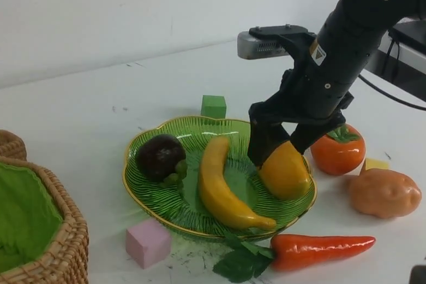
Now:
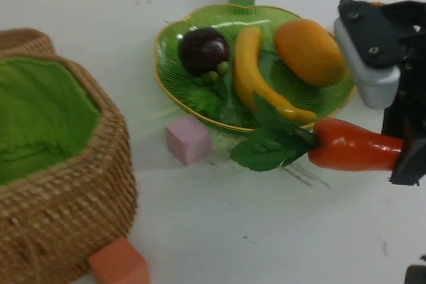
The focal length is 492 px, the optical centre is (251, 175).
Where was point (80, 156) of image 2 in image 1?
[36, 262]
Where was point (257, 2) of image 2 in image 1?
[228, 115]
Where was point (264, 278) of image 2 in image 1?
out of view
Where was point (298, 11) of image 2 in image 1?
hidden
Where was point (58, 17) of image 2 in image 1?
[34, 118]
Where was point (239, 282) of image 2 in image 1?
out of view
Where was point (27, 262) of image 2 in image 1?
out of view
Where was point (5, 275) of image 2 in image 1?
out of view
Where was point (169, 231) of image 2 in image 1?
out of view
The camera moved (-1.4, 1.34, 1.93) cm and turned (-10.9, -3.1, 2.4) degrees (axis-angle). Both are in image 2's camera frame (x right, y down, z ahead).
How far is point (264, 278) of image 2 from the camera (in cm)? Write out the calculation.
Same point in image 1: out of view, so can't triangulate
Depth by eye ≈ 45.5 cm
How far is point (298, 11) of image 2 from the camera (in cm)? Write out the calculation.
Same point in image 1: hidden, so can't triangulate
Depth by eye ≈ 73.8 cm
